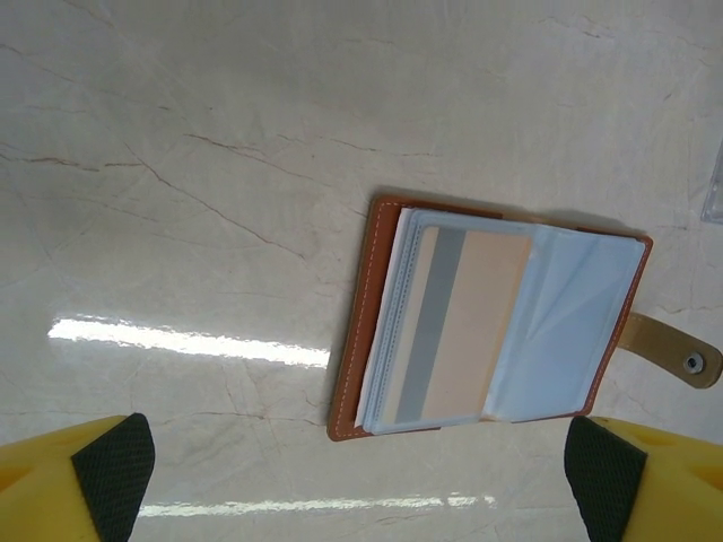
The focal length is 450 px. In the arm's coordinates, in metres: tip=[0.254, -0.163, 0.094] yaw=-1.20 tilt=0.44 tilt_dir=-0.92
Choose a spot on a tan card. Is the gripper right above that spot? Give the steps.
Tan card: pixel (475, 329)
Going straight down, the gripper lands at: (268, 305)
Error right in the image: about 0.084 m
Error up in the image: about -0.022 m
Image right, in the arm's axes = (cos(yaw), sin(yaw)) = (cos(-1.20), sin(-1.20)) = (0.362, -0.932)
Image up, in the arm's axes = (-sin(yaw), cos(yaw)) = (0.932, 0.362)
Move = error right * image right + error up * image up = 0.084 * (0.362, -0.932) + (-0.022) * (0.932, 0.362) = (0.010, -0.086) m
Goal = tip + move = (0.254, -0.163) + (0.010, -0.086) = (0.264, -0.249) m
Distance to move = sqrt(0.010^2 + (-0.086)^2) = 0.087 m
Lined up (within 0.02 m)? 0.087 >= 0.02, so no
